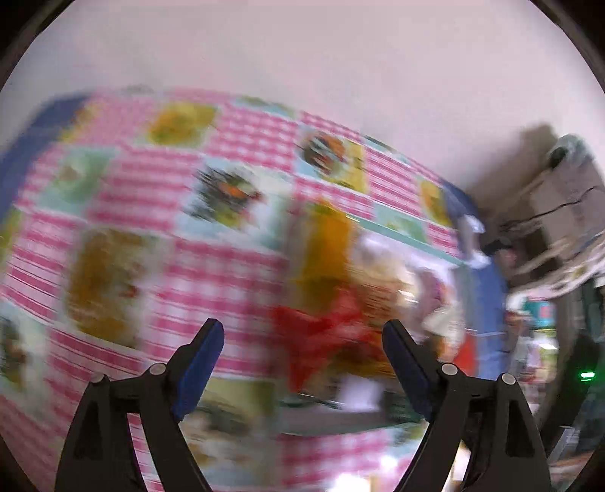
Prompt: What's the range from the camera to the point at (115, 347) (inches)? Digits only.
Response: 5.8

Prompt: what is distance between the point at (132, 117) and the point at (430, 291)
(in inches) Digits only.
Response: 19.6

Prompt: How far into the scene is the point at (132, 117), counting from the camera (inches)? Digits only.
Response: 9.4

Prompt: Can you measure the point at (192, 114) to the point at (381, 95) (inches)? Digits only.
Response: 12.5

